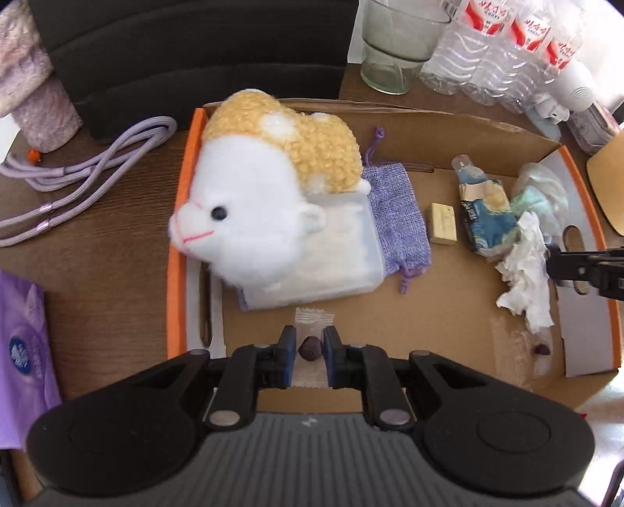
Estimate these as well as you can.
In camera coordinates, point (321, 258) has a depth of 16 cm.
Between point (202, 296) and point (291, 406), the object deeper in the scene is point (291, 406).
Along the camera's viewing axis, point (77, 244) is 19 cm out.
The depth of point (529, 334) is 19 cm.
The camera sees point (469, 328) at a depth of 19 cm.
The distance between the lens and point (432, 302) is 20 cm.
